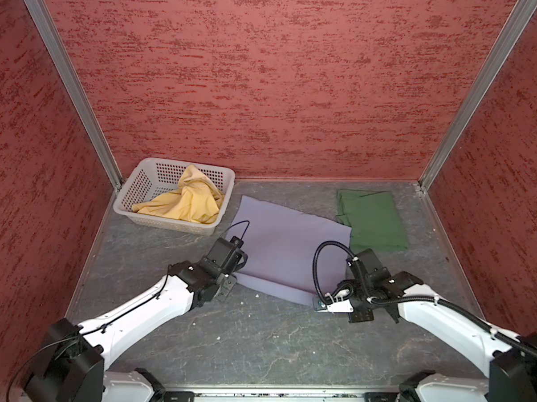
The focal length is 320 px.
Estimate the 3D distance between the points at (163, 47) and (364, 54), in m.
0.558
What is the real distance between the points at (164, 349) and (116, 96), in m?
0.768
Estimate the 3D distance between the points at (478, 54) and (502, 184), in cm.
37.6
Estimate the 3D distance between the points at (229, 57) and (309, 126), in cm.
35.1
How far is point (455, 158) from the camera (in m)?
1.121
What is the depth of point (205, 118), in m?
1.063
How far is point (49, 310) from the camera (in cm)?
88.5
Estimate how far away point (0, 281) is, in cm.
70.2
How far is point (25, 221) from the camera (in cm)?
78.0
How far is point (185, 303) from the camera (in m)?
0.563
